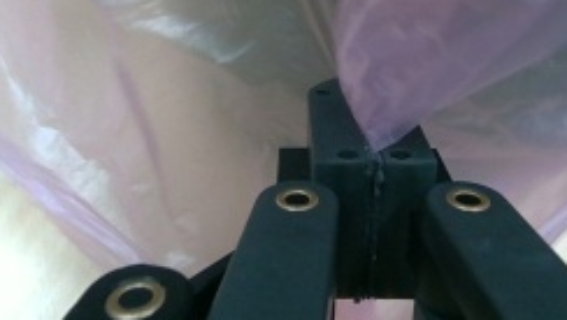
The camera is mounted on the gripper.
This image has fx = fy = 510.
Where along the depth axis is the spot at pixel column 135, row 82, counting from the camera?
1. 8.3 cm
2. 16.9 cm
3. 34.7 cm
2
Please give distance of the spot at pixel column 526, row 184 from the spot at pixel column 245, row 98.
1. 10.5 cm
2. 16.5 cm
1
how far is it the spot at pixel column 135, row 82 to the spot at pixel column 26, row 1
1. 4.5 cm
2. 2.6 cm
1
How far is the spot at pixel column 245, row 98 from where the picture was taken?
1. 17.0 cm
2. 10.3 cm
1
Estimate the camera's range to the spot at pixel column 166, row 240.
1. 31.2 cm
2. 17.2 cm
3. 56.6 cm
2
